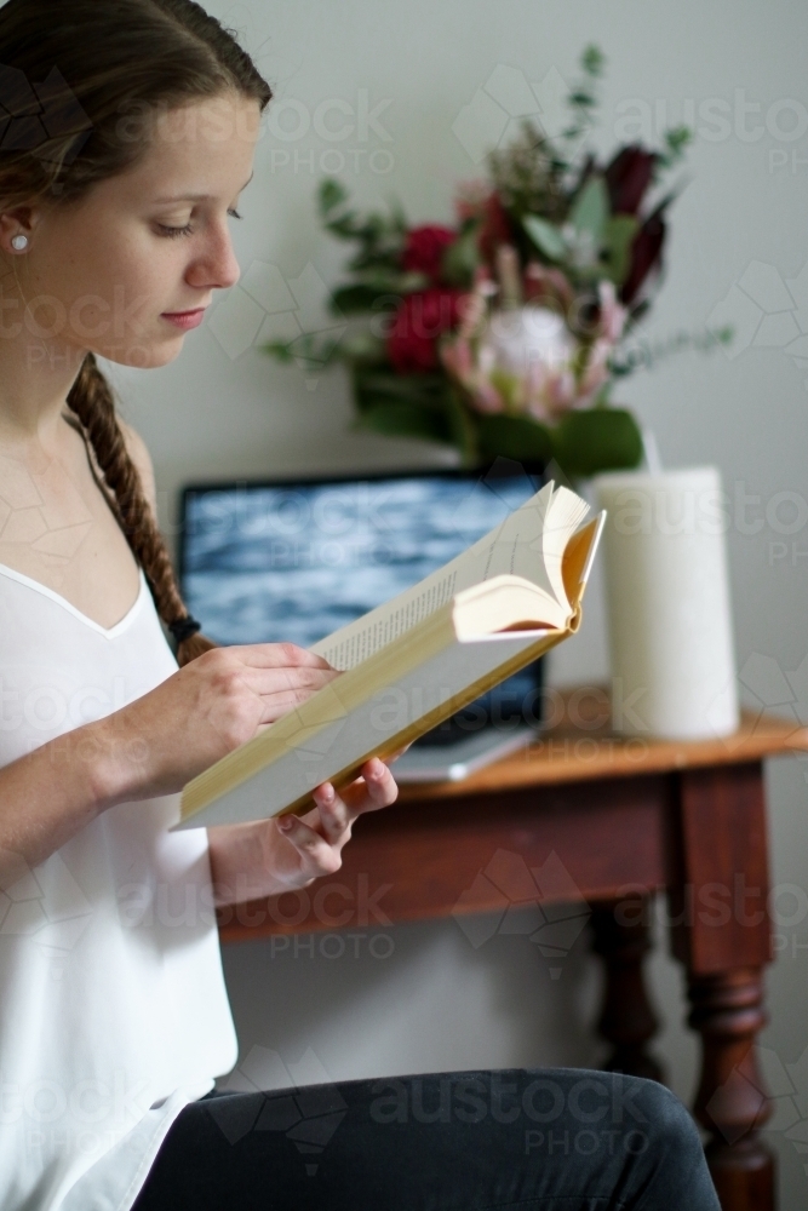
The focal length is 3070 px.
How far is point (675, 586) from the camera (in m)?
2.466
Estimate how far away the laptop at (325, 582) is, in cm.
256.4
